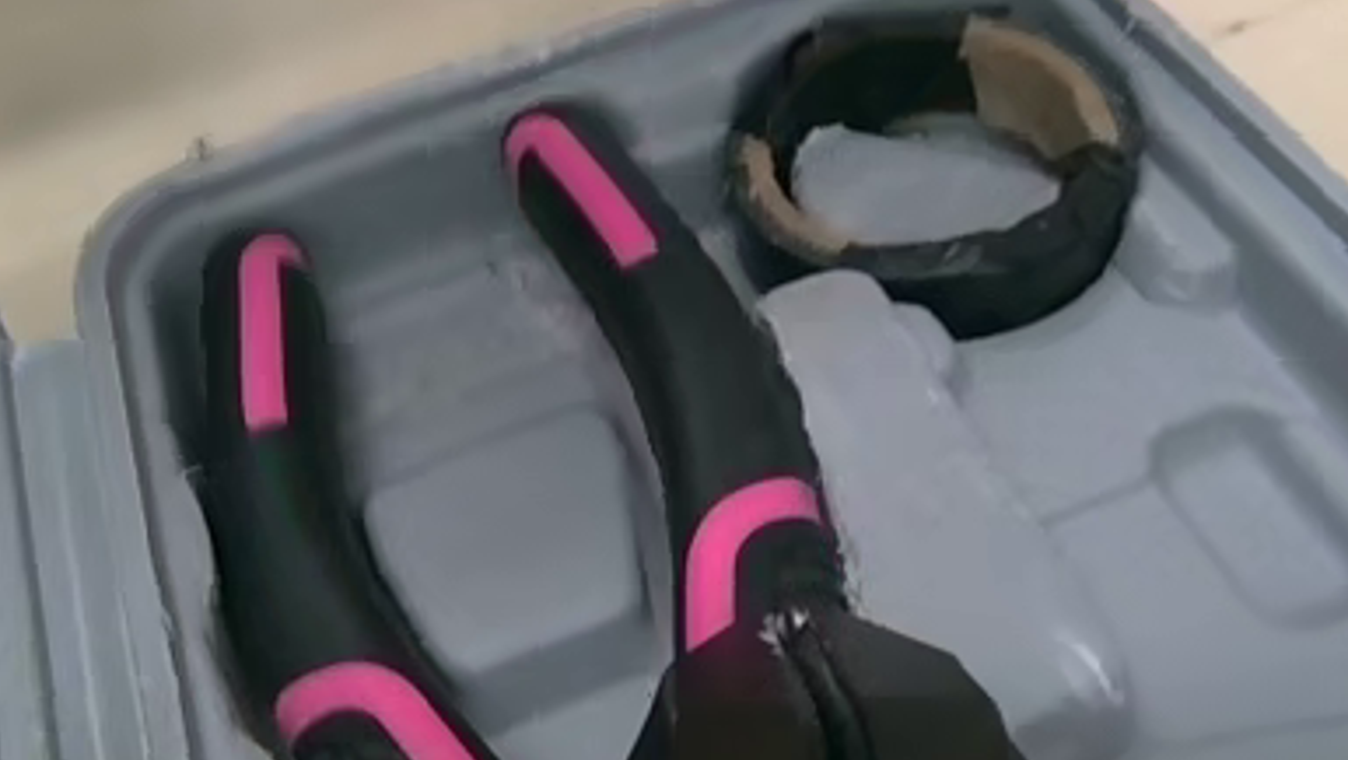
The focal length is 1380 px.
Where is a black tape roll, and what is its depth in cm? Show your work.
Pixel: (940, 162)
Edges: (742, 118), (1126, 210)
Size in the image = sqrt((1126 - 742)**2 + (210 - 118)**2) = 395 px
Actual size ~ 4.2 cm
Depth = focal length * actual size / size in the image = 1380 * 4.2 / 395 = 14.7 cm
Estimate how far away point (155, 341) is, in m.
0.143
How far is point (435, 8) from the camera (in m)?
0.189
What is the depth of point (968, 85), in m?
0.155
